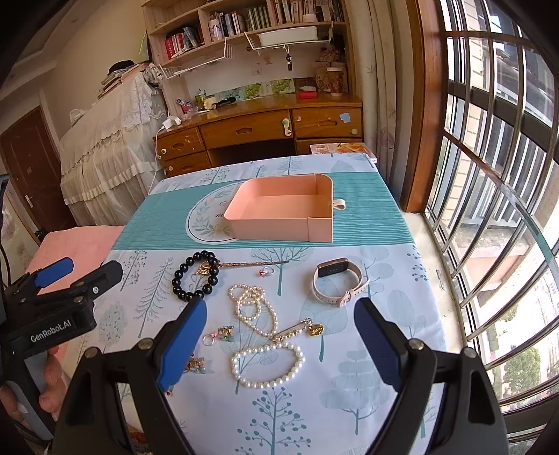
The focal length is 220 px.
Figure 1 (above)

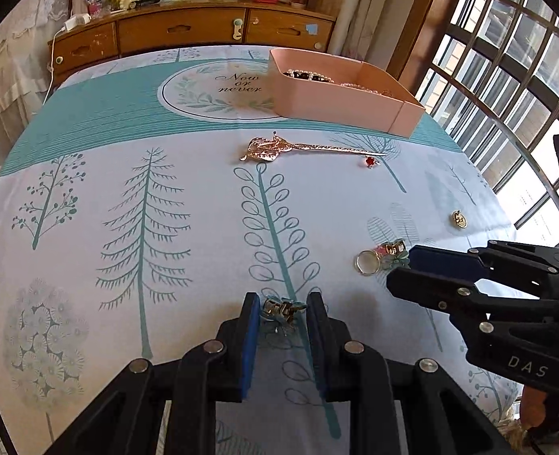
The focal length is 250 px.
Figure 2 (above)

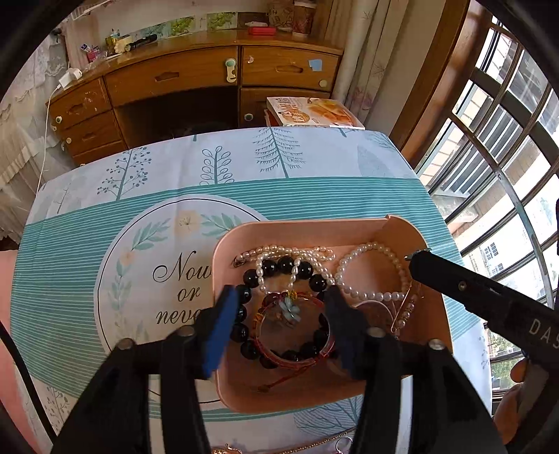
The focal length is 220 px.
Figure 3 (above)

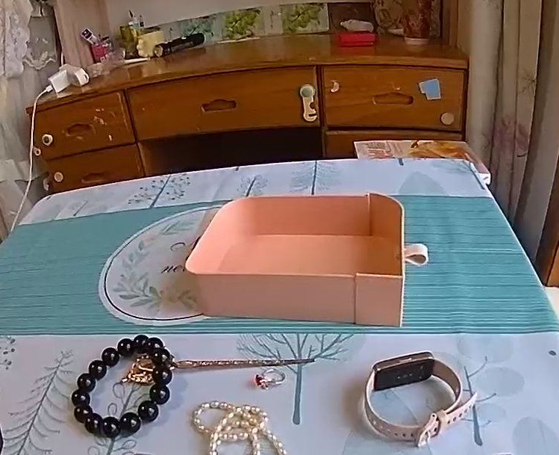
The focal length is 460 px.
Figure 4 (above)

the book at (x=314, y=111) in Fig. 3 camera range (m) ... 0.52
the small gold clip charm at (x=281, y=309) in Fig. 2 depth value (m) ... 0.13
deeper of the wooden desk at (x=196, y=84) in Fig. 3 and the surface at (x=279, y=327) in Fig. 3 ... wooden desk at (x=196, y=84) in Fig. 3
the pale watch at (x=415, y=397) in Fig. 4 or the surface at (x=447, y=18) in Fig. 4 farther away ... surface at (x=447, y=18) in Fig. 4
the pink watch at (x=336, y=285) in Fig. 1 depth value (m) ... 0.28
